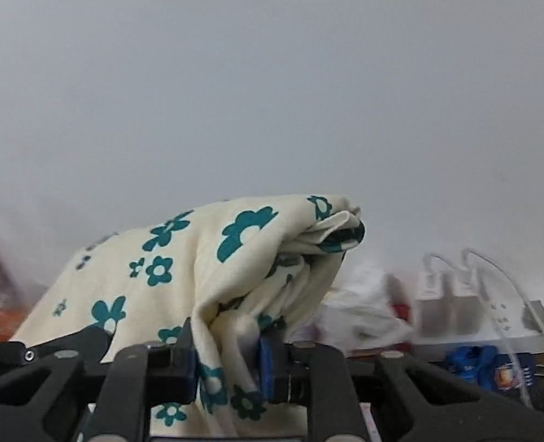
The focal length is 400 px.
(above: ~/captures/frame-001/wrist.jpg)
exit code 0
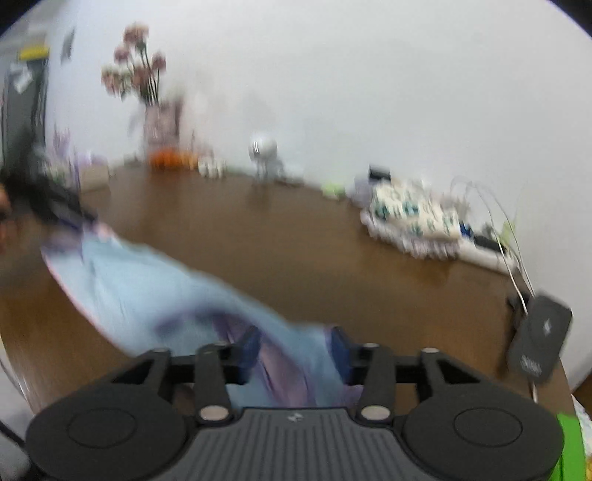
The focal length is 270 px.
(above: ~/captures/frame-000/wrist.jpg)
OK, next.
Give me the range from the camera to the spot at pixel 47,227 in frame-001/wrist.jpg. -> The depth is 0.706 metres.
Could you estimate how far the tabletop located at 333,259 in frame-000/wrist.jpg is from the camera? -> Its depth is about 0.397 metres.
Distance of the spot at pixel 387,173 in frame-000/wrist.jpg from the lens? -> 0.630 metres from the camera.
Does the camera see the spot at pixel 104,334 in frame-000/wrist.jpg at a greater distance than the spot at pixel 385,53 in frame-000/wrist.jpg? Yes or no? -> No.
